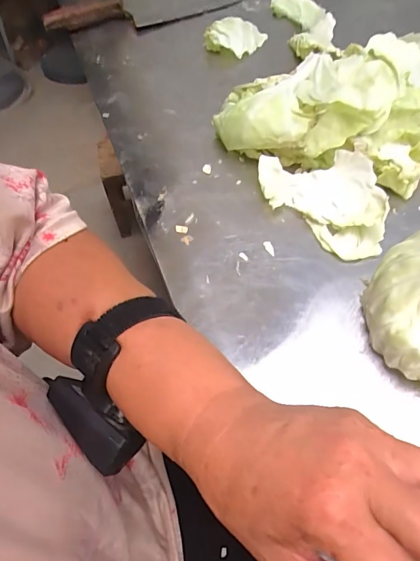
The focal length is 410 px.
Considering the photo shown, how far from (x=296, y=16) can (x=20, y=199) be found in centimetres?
54.0

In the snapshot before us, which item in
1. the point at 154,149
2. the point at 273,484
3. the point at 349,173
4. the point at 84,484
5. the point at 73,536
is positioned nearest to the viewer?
the point at 273,484

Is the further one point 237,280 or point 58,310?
point 237,280

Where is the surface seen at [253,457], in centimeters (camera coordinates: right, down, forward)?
(2.0, 8.1, 18.5)

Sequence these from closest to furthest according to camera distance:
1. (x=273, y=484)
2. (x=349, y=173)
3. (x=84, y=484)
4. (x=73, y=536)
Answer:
(x=273, y=484) → (x=73, y=536) → (x=84, y=484) → (x=349, y=173)

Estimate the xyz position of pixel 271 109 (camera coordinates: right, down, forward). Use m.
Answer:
(0.055, -0.154, 0.366)

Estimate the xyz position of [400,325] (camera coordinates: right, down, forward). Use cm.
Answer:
(11.4, 2.7, 24.4)

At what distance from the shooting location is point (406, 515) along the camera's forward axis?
15.8 cm

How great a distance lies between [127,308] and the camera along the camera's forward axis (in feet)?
0.843

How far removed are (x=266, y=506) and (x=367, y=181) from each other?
25.9 cm

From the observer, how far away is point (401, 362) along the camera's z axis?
9.87 inches

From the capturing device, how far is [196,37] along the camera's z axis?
558mm

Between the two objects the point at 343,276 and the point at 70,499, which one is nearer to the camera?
the point at 70,499

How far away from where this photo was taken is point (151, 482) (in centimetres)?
40.4

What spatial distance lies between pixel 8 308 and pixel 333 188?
27.2 centimetres

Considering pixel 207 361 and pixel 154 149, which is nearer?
pixel 207 361

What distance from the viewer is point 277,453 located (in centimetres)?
18.1

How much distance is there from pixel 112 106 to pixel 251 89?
0.555 feet

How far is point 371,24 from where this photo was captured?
1.928ft

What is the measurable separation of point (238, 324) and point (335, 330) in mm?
68

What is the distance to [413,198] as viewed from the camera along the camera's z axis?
35.5 centimetres

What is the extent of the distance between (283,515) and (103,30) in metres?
0.669

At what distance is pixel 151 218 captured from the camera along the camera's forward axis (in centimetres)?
36.2
